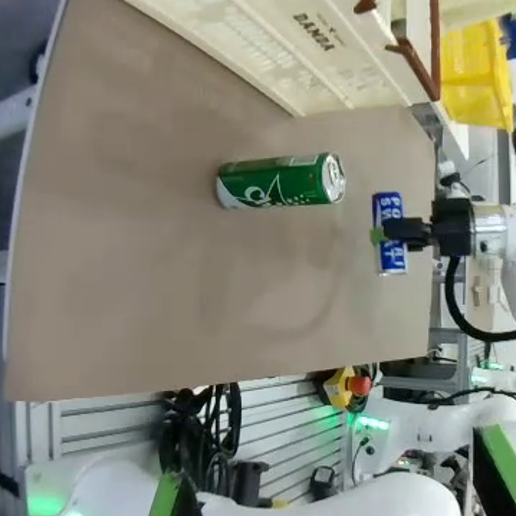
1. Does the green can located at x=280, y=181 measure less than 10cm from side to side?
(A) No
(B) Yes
B
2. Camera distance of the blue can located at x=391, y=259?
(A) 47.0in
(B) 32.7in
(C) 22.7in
B
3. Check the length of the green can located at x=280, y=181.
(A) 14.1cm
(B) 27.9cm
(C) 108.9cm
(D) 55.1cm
A
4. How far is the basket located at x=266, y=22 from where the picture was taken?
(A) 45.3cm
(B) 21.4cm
A
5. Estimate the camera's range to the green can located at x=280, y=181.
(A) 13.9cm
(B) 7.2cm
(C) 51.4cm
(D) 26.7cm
C
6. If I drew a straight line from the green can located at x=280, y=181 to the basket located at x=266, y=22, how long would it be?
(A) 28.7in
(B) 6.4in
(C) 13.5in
B
